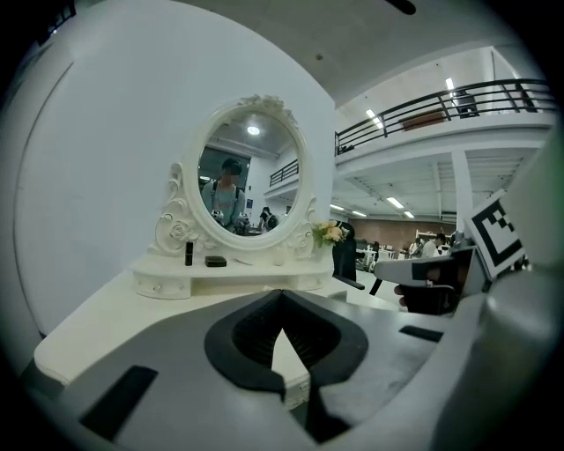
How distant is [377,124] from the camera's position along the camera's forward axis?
7.322 ft

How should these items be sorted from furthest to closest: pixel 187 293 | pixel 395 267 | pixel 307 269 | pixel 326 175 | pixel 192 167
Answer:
pixel 326 175 > pixel 307 269 > pixel 192 167 > pixel 187 293 > pixel 395 267

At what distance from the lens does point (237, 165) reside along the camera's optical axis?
0.51 m

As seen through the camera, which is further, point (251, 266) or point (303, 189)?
point (303, 189)

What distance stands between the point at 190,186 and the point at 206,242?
0.669 feet

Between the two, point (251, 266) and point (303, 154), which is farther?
point (303, 154)

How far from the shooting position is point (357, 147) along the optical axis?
8.979ft

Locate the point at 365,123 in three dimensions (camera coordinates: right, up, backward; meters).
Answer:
(2.052, 2.496, -2.472)

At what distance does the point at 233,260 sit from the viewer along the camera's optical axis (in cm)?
47.9

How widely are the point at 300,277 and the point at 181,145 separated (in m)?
0.66

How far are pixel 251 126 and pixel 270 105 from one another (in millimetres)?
133

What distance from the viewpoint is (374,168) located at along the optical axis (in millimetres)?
2364

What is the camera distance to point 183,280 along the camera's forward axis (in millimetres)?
309

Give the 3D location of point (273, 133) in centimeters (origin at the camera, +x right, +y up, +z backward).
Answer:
(-3.7, 44.0, -56.2)

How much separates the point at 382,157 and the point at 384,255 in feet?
12.72

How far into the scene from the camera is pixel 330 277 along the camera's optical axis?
60.1 cm

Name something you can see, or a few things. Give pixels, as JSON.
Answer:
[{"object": "oval mirror", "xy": [250, 181]}, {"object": "plain white wall", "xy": [106, 159]}, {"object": "railed balcony", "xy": [441, 102]}]

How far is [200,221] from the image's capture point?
413 mm
